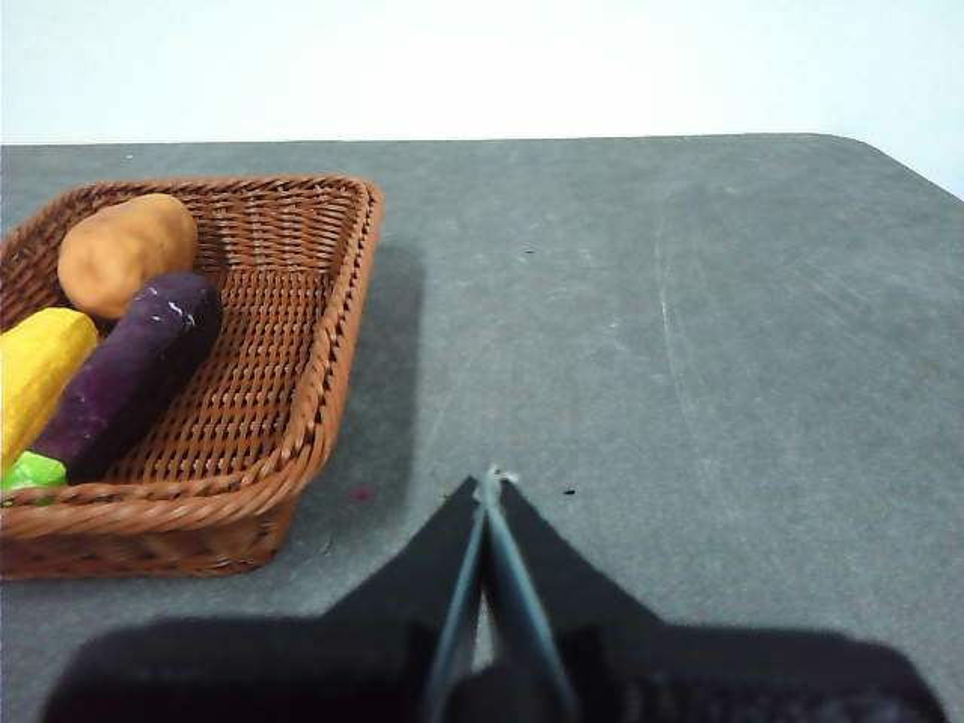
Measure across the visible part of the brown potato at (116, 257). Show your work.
Physical size: about 7.9 cm
Endpoints: (65, 292), (187, 209)
Size in the image = sqrt((187 - 65)^2 + (292 - 209)^2) = 148 px
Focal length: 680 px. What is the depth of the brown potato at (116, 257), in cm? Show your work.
Depth = focal length * physical size / size in the image = 680 * 7.9 / 148 = 36.3 cm
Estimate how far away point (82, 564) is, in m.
0.244
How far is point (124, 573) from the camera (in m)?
0.251
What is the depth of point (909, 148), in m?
0.720
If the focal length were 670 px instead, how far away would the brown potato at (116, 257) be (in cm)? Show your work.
Depth = focal length * physical size / size in the image = 670 * 7.9 / 148 = 35.8 cm
